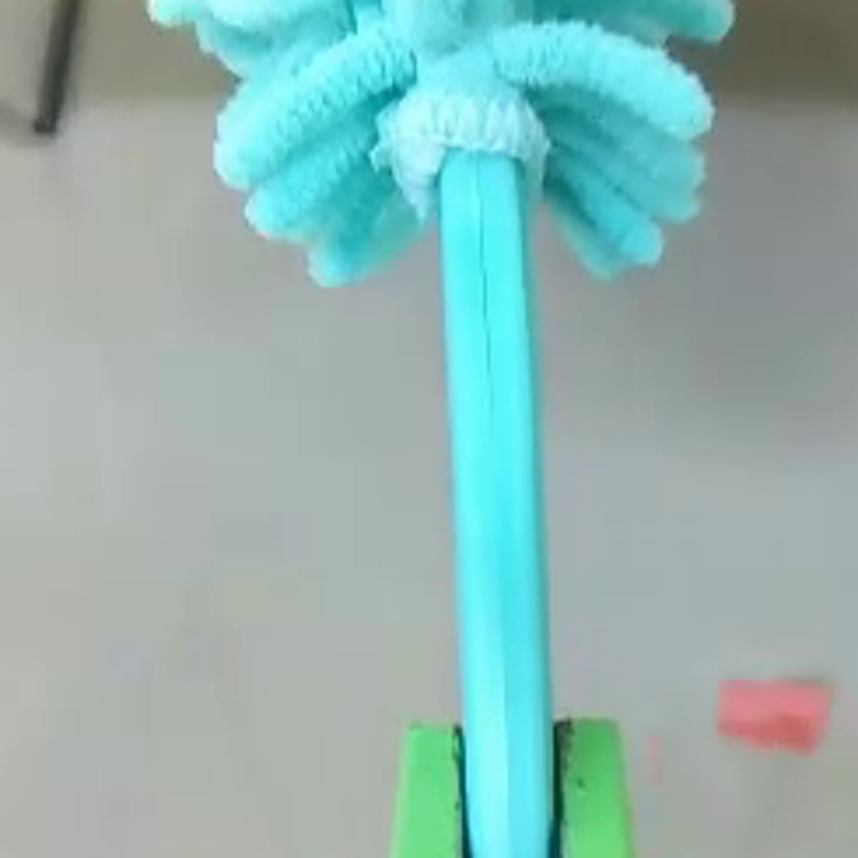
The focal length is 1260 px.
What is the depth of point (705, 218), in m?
0.441
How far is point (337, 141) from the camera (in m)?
0.137
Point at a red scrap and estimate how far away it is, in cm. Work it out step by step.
Pixel: (761, 712)
Edge pixels: (719, 716), (828, 716)
Span in pixels = 828 - 719 = 109 px
Actual span ≈ 3.8 cm
Depth = focal length · actual span / span in pixels = 1260 · 3.8 / 109 = 43.9 cm
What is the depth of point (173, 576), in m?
0.498
